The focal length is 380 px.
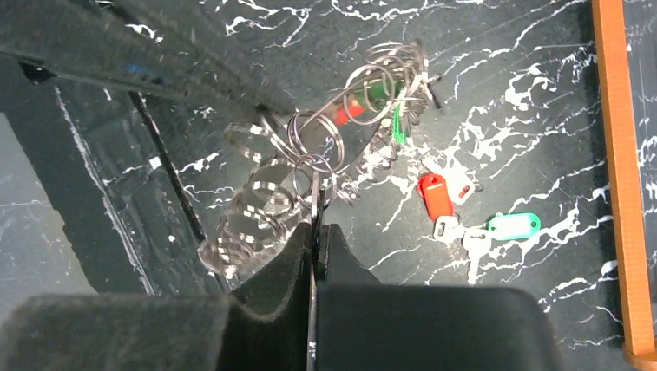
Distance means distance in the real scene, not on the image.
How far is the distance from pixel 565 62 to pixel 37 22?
0.38 metres

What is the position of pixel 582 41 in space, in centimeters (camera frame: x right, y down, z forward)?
(22.8, -12.9, 32.7)

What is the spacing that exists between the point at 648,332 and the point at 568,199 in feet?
0.43

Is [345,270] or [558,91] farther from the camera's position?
[558,91]

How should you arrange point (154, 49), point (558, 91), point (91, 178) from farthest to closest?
point (91, 178) → point (558, 91) → point (154, 49)

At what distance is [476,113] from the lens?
338 millimetres

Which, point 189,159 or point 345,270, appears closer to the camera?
point 345,270

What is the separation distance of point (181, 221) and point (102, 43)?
305 mm

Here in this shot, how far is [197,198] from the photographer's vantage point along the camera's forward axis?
14.24 inches

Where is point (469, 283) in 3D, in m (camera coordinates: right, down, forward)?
(0.132, 0.092, 0.349)

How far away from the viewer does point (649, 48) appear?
1.058 feet

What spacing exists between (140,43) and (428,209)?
11.54 inches

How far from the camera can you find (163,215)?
36.6 cm

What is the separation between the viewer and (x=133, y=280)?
0.37 m

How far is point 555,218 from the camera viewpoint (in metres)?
0.34

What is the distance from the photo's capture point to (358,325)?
3.2 cm

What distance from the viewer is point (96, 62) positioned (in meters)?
0.08

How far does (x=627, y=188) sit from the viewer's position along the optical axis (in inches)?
12.28

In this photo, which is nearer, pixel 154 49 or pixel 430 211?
pixel 154 49

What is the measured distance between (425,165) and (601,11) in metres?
0.19

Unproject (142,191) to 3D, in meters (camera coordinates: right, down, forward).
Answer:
(-0.179, 0.005, 0.366)

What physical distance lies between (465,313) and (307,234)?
0.10m

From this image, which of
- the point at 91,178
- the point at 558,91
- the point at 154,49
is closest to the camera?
the point at 154,49
